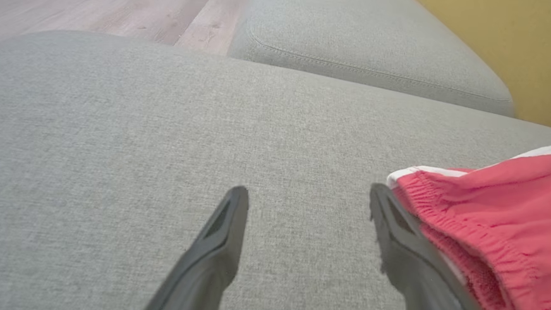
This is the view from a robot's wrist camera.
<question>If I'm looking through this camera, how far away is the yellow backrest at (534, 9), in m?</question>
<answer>The camera is 0.600 m from the yellow backrest at (534, 9).</answer>
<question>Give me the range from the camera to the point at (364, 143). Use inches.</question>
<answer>The camera is 9.9 in from the point at (364, 143).</answer>
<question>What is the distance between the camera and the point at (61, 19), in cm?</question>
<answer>The depth is 120.4 cm.</answer>
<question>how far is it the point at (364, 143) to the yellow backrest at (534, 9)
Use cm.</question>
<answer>About 66.2 cm apart.</answer>
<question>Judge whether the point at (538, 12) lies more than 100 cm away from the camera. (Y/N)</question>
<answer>N</answer>
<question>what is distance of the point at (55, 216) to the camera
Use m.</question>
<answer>The point at (55, 216) sits about 0.164 m away.</answer>
